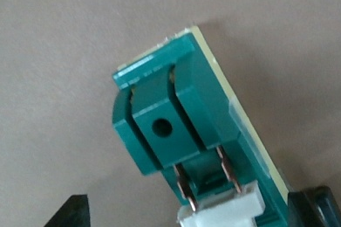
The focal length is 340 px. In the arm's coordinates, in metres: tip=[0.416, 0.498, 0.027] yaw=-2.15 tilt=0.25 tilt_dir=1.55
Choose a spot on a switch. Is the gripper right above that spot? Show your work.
Switch: at (193, 137)
Going straight down, the gripper lands at: (189, 199)
Error right in the image ≈ 0.007 m
Error up in the image ≈ 0.040 m
Image right, in the arm's axes = (cos(yaw), sin(yaw)) = (cos(-2.15), sin(-2.15)) = (-0.547, -0.837)
Image up, in the arm's axes = (-sin(yaw), cos(yaw)) = (0.837, -0.547)
Move = error right × image right + error up × image up = 0.007 × (-0.547, -0.837) + 0.040 × (0.837, -0.547) = (0.030, -0.028) m
Goal = tip + move = (0.416, 0.498) + (0.030, -0.028) = (0.446, 0.470) m
Length of the move = √(0.030² + (-0.028)²) = 0.041 m
Lined up (within 0.02 m)? 0.041 ≥ 0.02, so no
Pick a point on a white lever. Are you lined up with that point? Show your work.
White lever: at (224, 224)
Going straight down, the gripper lands at: (189, 199)
Error right in the image ≈ 0.020 m
Error up in the image ≈ -0.003 m
Image right, in the arm's axes = (cos(yaw), sin(yaw)) = (cos(-2.15), sin(-2.15)) = (-0.547, -0.837)
Image up, in the arm's axes = (-sin(yaw), cos(yaw)) = (0.837, -0.547)
Move = error right × image right + error up × image up = 0.020 × (-0.547, -0.837) + (-0.003) × (0.837, -0.547) = (-0.013, -0.015) m
Goal = tip + move = (0.416, 0.498) + (-0.013, -0.015) = (0.403, 0.483) m
Length of the move = √((-0.013)² + (-0.015)²) = 0.01985 m
Lined up (within 0.02 m)? 0.01985 < 0.02, so yes
